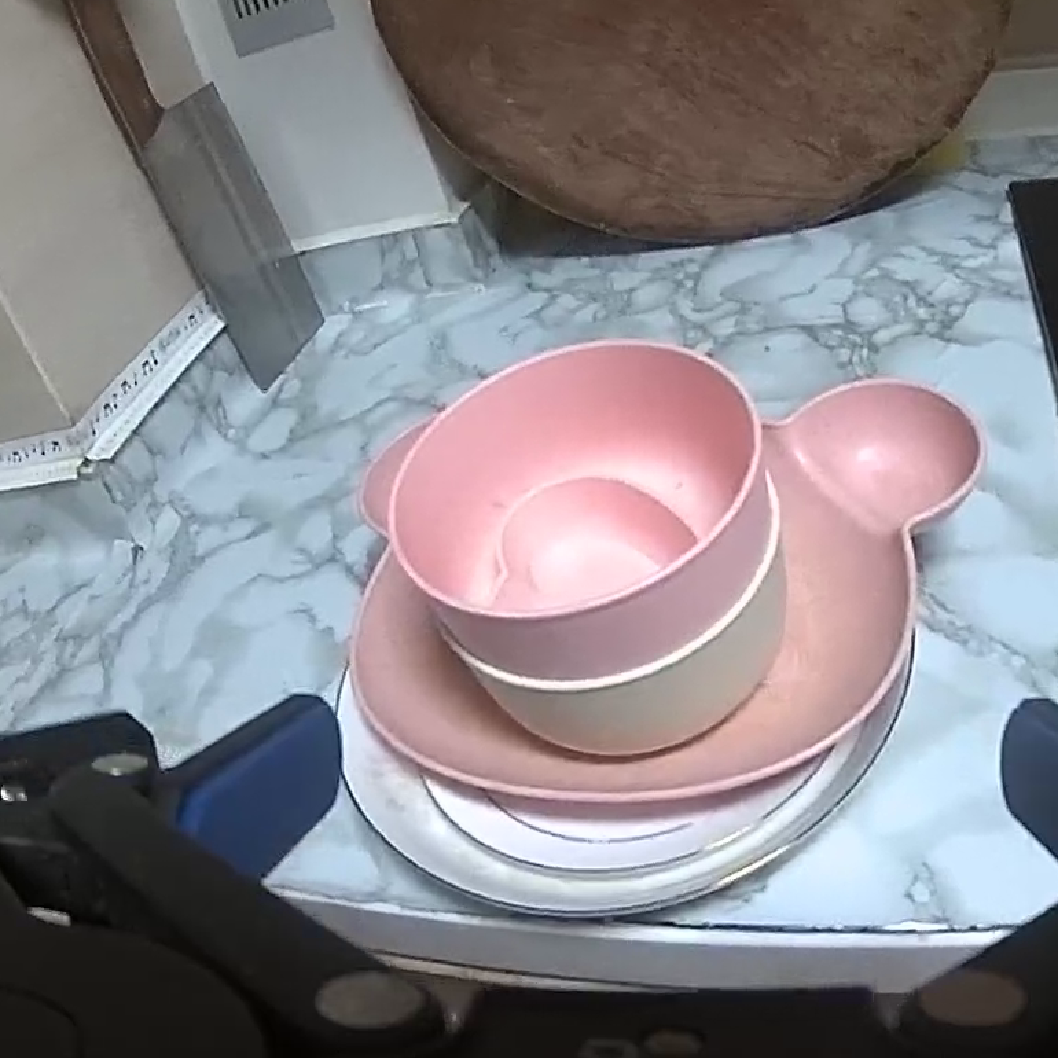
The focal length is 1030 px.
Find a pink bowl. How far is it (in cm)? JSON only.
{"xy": [579, 514], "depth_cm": 33.1}
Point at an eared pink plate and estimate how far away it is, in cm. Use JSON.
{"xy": [853, 507], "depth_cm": 36.0}
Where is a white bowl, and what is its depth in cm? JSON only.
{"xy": [656, 706], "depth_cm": 28.8}
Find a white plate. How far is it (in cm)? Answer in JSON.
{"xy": [381, 781], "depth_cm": 32.5}
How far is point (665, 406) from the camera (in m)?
0.326
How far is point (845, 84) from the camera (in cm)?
57.4
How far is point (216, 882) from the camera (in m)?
0.068
